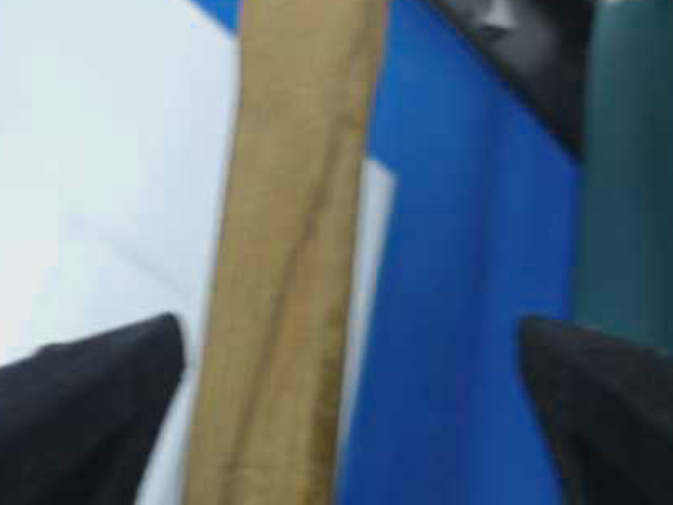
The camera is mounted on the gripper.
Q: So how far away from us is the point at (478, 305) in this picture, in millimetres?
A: 535
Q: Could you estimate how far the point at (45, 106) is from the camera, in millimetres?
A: 400
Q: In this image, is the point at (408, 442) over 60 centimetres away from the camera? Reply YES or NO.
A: NO
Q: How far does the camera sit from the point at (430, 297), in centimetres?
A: 51.1
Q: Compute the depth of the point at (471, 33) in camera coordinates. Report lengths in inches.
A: 25.3
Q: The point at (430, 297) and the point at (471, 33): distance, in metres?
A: 0.204
